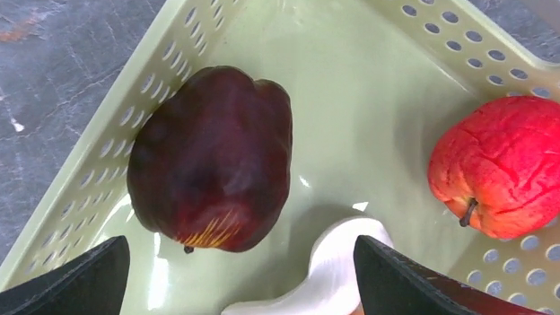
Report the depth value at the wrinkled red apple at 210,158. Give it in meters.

0.151 m

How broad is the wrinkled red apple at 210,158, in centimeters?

6.8 cm

